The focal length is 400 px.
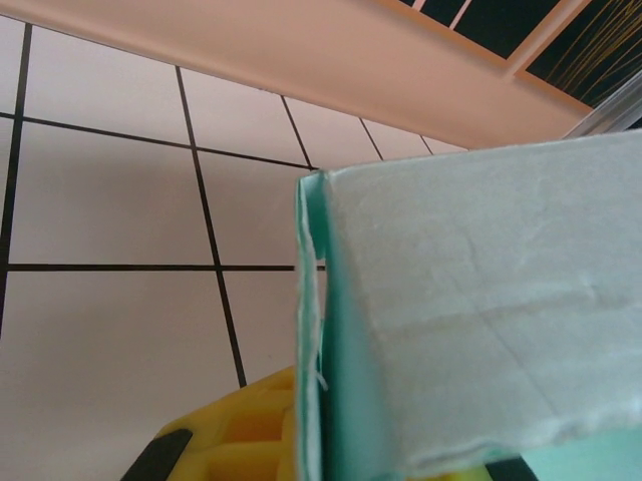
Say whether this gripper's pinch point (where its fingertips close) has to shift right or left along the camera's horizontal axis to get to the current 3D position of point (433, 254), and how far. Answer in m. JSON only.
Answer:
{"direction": "right", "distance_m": 0.020}

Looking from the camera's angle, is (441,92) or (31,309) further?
(441,92)

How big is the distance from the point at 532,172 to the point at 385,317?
54 millimetres

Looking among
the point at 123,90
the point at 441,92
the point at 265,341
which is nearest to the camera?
the point at 265,341

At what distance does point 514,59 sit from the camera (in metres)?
0.49

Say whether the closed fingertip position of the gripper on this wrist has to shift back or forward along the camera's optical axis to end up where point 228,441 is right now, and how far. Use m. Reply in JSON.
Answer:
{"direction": "back", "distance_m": 0.032}

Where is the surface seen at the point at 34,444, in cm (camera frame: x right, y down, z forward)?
(-10.5, 7.5, 14.5)

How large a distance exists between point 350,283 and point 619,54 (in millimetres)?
674

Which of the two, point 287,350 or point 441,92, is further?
point 441,92

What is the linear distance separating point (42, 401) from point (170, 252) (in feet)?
0.30

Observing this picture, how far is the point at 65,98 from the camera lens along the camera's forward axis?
24.9 cm

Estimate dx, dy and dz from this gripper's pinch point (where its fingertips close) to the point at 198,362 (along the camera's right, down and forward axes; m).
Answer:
(-0.060, 0.024, 0.099)

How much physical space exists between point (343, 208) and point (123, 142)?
222mm

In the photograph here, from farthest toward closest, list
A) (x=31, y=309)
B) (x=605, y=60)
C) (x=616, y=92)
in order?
(x=616, y=92) → (x=605, y=60) → (x=31, y=309)

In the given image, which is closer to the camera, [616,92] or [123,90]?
[123,90]

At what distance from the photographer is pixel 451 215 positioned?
0.262 ft

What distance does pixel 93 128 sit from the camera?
246 mm

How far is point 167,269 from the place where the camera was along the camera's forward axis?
215 mm

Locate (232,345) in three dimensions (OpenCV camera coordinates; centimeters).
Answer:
(-4.5, 5.4, 20.7)

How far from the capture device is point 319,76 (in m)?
0.42

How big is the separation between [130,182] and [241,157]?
0.292 ft

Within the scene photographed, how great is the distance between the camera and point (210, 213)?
0.829 ft

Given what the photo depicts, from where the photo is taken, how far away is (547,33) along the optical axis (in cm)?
47.1

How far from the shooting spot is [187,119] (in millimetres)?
296

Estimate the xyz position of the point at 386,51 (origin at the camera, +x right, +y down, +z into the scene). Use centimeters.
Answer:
(7.2, -20.4, 42.1)

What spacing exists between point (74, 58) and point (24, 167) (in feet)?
0.37

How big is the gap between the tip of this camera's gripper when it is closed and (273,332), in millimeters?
135
